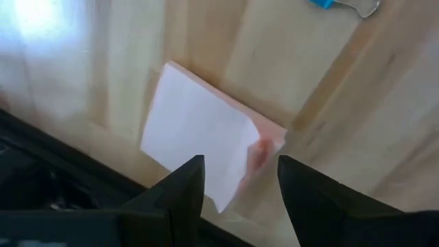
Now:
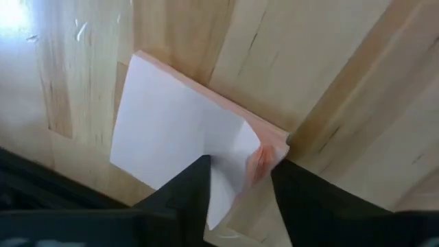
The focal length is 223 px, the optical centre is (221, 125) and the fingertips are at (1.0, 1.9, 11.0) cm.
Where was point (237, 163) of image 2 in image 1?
[242, 151]
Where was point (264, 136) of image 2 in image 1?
[264, 131]
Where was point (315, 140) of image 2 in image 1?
[305, 133]
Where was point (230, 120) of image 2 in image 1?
[237, 118]
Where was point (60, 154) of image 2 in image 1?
[96, 141]
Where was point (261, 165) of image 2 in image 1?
[261, 154]
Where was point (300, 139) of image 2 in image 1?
[293, 132]
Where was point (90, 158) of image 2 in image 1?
[120, 146]
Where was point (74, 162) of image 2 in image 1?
[107, 149]
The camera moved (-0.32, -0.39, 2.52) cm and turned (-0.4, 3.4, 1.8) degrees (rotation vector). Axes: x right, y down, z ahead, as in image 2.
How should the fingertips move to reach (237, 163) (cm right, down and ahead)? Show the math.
Match in image 1: (242, 151)
Lens distortion: small
Without the rotation = (242, 151) rotated by (0.4, -3.4, -1.8) degrees = (229, 149)
Disparity in y = 149 - 163 = -14 px
Pixels from centre = 149 - 125 = 24 px
Depth = (focal length * move down - pixels from centre * move ahead) / disparity = (223 * (-0.39) - 24 * 2.52) / (-14) = (-86.97 - 60.48) / (-14) = -147.45 / (-14) = 10.5 cm
Right of the camera = (x - centre x) * depth / focal length = (237 - 221) * 10.5 / 223 = 0.8 cm
Down from the camera = (y - centre y) * depth / focal length = (163 - 125) * 10.5 / 223 = 1.8 cm
Offset = (right, down, depth) - fingertips = (0.8, 1.8, 10.5) - (1.0, 1.9, 11.0) = (-0.2, -0.1, -0.5) cm
Between the fingers? yes
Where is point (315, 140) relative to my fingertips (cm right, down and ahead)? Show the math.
Match in image 1: (305, 133)
Lens distortion: small
Without the rotation = (305, 133) rotated by (0.4, -3.4, -1.8) degrees = (290, 129)
Disparity in x = 290 - 315 = -25 px
Pixels from centre = 290 - 221 = 69 px
Depth = (focal length * move right - pixels from centre * move ahead) / disparity = (223 * (-0.32) - 69 * 2.52) / (-25) = (-71.36 - 173.88) / (-25) = -245.24 / (-25) = 9.8 cm
Right of the camera = (x - centre x) * depth / focal length = (315 - 221) * 9.8 / 223 = 4.1 cm
Down from the camera = (y - centre y) * depth / focal length = (140 - 125) * 9.8 / 223 = 0.7 cm
Offset = (right, down, depth) - fingertips = (4.1, 0.7, 9.8) - (1.0, 1.9, 11.0) = (3.1, -1.2, -1.2) cm
Between the fingers? maybe
